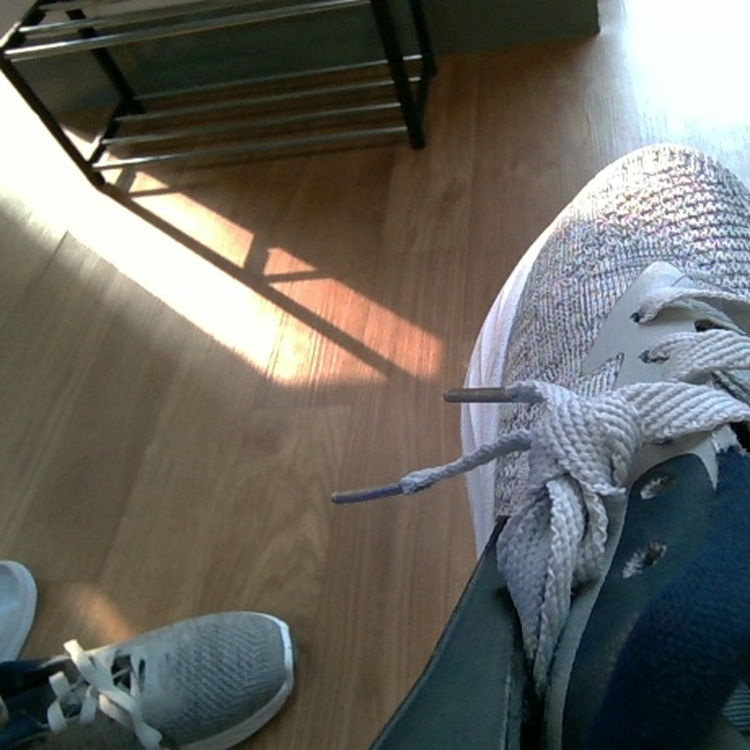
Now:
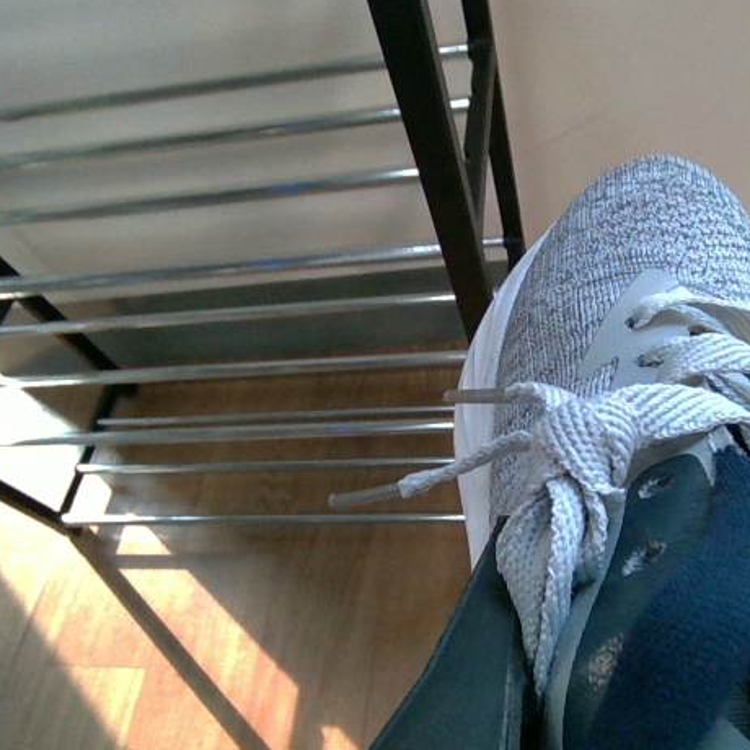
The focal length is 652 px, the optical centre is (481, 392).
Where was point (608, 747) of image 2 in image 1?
on the gripper
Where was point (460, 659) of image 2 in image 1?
on the gripper
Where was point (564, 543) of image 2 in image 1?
moved
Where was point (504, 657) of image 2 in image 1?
on the gripper
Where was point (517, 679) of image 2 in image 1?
on the gripper
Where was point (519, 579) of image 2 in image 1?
on the gripper
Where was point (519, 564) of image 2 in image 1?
on the gripper
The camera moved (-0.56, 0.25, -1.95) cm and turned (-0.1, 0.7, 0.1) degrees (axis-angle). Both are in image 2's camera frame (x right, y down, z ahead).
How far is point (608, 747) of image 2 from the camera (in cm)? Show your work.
Match in image 1: it moves with the camera, so can't triangulate
Depth ≈ 5.9 cm
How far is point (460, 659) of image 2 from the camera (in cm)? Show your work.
Match in image 1: it moves with the camera, so can't triangulate
Depth ≈ 6.3 cm
